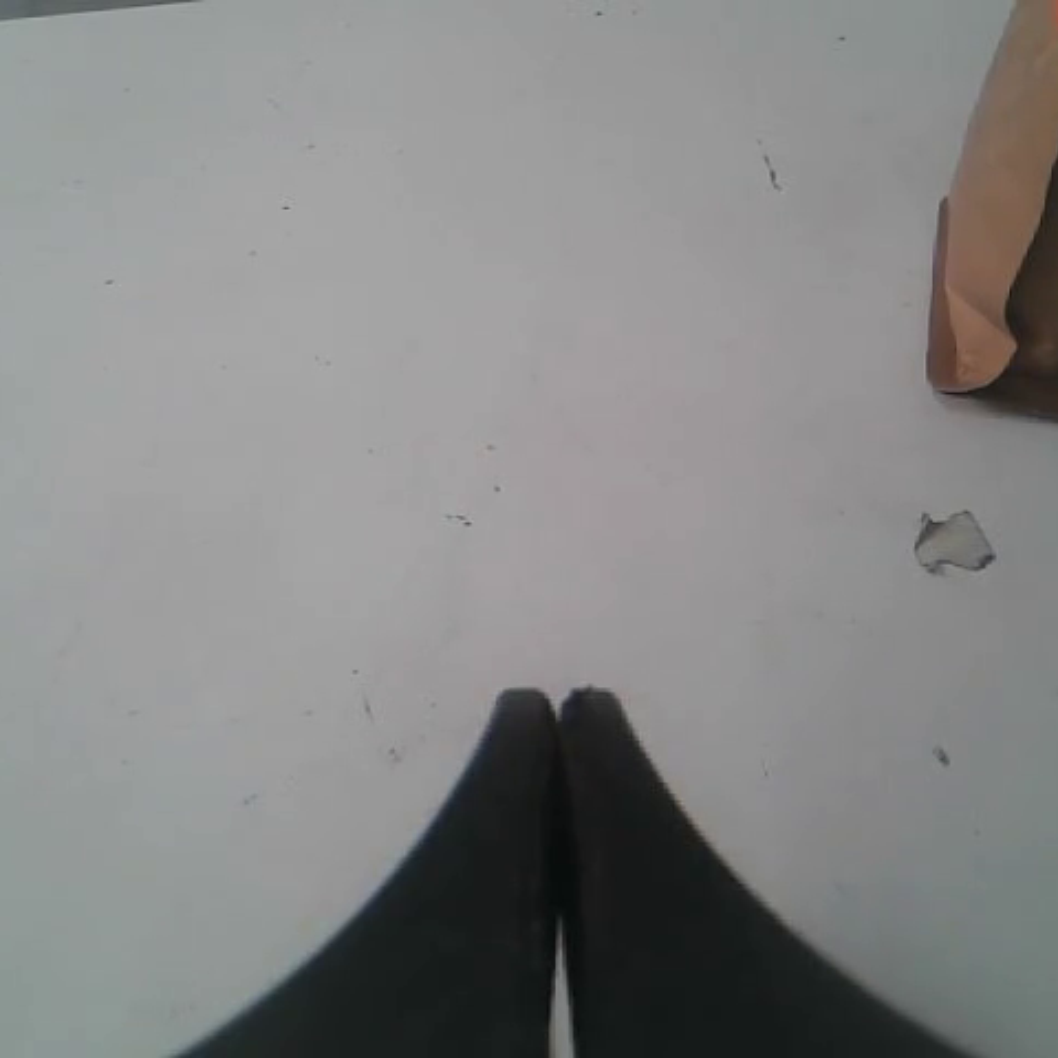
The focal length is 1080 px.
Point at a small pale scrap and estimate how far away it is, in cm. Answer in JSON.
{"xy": [953, 541], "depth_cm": 29.5}
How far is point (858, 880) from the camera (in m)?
0.228
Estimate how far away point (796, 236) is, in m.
0.410
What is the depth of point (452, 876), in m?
0.080
